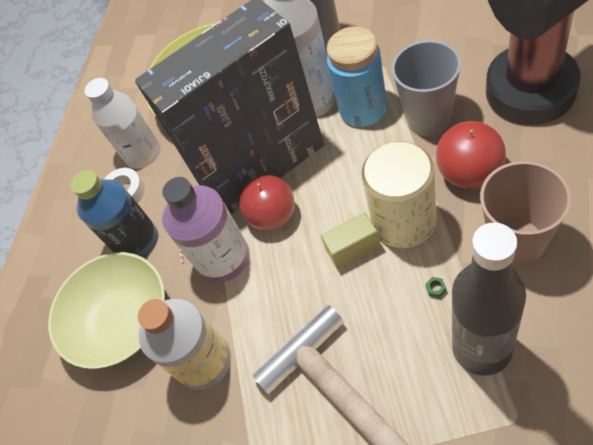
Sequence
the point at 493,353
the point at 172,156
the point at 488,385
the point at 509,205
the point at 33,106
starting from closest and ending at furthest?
the point at 493,353 < the point at 488,385 < the point at 509,205 < the point at 172,156 < the point at 33,106

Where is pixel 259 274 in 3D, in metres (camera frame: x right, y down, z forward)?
(-0.043, 0.060, 0.748)

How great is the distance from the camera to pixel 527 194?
0.673 meters

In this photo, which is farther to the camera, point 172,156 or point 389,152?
point 172,156

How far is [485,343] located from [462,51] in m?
0.450

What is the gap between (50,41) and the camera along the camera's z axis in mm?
2077

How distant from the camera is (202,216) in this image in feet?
2.158

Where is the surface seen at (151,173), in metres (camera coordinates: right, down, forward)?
(-0.195, -0.065, 0.859)

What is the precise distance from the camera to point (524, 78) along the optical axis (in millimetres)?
737

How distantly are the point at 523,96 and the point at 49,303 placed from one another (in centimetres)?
62.8

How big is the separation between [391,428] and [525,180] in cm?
28.5

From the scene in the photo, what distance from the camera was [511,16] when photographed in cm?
66.1

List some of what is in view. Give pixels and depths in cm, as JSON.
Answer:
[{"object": "cup", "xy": [526, 205], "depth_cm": 68.7}, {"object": "bottle", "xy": [183, 343], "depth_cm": 60.7}, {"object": "nut", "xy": [434, 282], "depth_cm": 69.2}, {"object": "hammer", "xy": [325, 377], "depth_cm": 64.5}]

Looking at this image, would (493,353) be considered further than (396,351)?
No

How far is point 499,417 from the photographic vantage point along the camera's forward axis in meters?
0.615

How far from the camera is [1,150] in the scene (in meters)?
1.873

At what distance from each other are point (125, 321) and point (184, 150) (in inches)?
8.64

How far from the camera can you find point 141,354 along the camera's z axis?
0.729 metres
